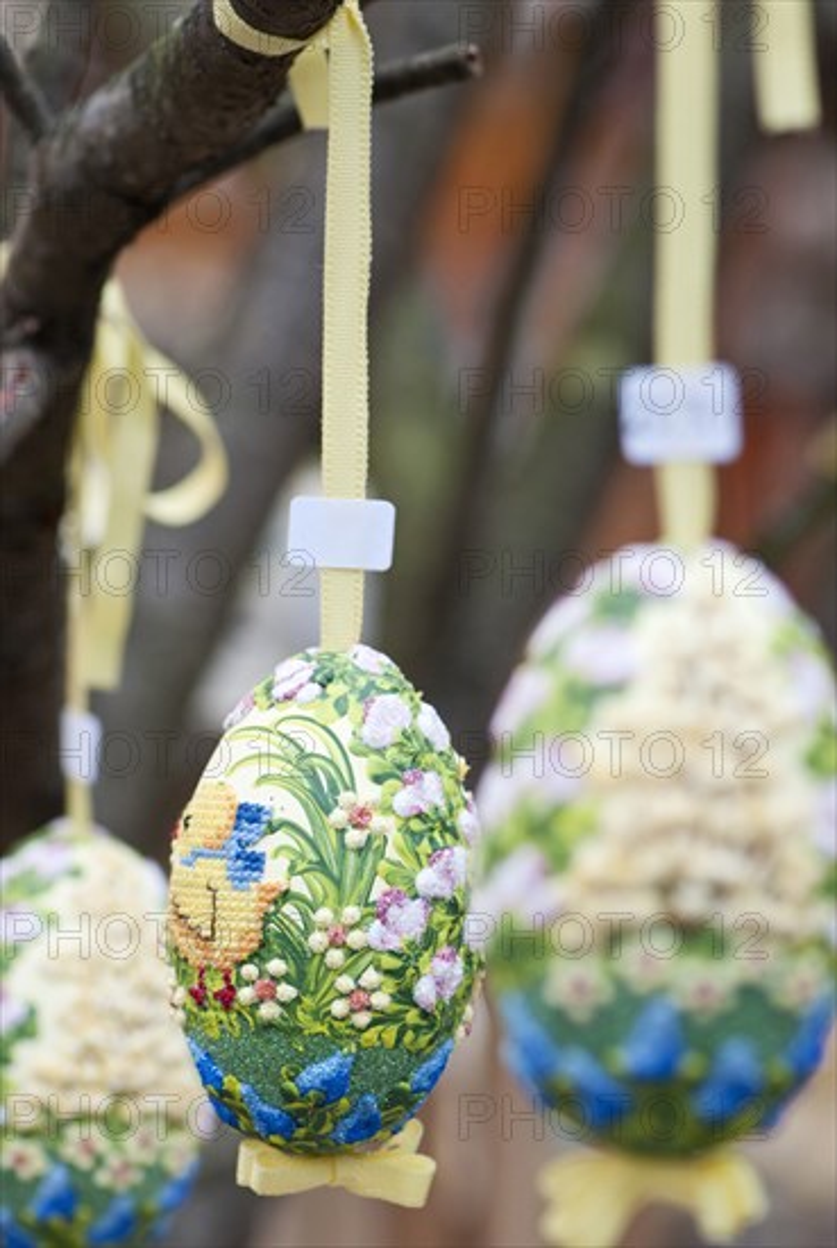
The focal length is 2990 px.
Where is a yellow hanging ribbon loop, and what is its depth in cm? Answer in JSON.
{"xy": [128, 477], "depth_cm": 53.1}
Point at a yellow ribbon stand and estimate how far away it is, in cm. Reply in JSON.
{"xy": [343, 1171], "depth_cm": 42.4}
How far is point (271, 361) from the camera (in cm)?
68.7
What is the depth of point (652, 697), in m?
0.517
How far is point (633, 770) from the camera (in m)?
0.513
